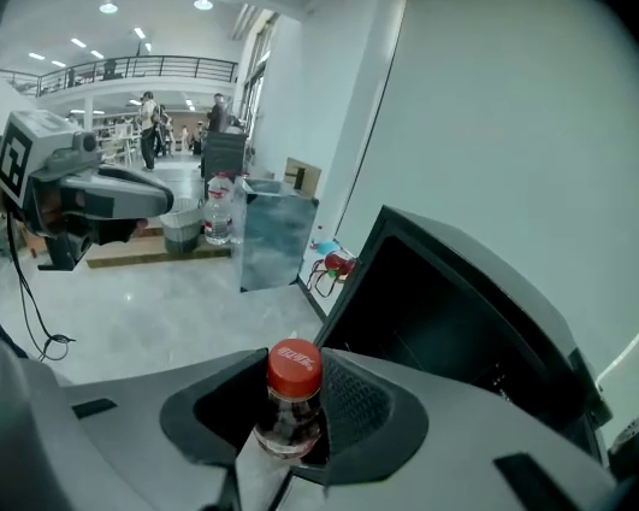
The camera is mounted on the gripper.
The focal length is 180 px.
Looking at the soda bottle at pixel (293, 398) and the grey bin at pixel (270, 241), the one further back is the grey bin.
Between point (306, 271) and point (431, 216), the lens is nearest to point (431, 216).
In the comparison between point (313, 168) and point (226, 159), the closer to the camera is point (313, 168).
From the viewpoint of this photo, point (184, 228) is 1.28 metres away.
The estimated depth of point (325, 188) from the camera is 1.24 metres.
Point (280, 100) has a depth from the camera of 1.73 metres.
